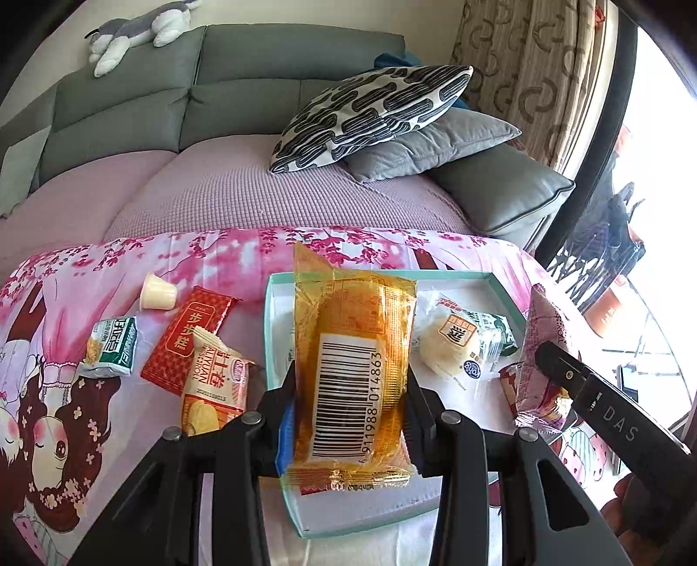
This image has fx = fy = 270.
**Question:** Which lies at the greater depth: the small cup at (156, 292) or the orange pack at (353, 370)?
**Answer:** My answer is the small cup.

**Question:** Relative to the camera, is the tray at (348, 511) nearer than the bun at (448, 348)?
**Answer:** Yes.

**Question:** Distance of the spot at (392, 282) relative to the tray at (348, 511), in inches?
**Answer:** Estimated: 6.5 inches.

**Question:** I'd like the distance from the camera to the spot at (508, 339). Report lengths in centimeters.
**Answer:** Looks like 25.3 centimeters.

